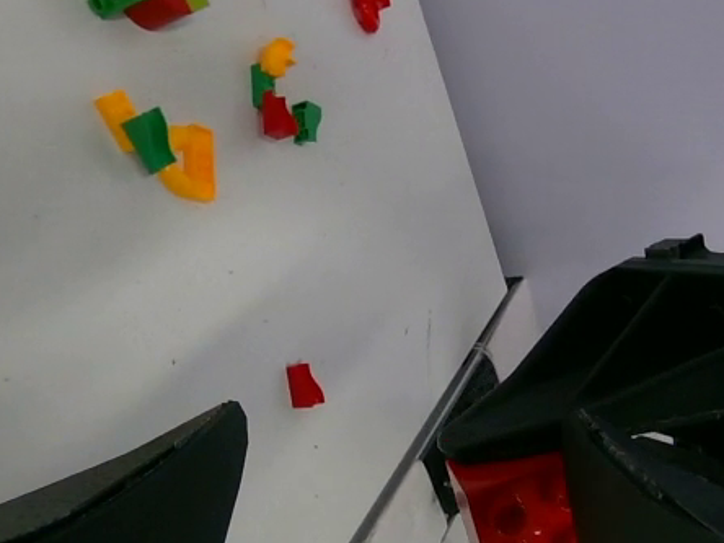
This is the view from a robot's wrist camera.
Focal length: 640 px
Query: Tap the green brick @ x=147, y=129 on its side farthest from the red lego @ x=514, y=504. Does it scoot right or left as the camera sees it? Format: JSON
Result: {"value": "right"}
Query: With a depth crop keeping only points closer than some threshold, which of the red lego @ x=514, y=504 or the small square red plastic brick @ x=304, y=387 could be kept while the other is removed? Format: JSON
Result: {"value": "the red lego"}
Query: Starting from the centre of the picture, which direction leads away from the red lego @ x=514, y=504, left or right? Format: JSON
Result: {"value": "left"}
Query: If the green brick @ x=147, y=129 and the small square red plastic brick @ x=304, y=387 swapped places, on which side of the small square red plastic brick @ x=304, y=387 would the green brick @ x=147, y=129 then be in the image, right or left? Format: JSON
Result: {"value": "right"}
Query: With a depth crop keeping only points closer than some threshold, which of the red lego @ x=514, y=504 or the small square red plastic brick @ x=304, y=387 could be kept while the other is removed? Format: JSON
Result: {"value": "the red lego"}
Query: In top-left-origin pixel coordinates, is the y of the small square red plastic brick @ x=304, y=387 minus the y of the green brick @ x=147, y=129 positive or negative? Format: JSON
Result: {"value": "positive"}
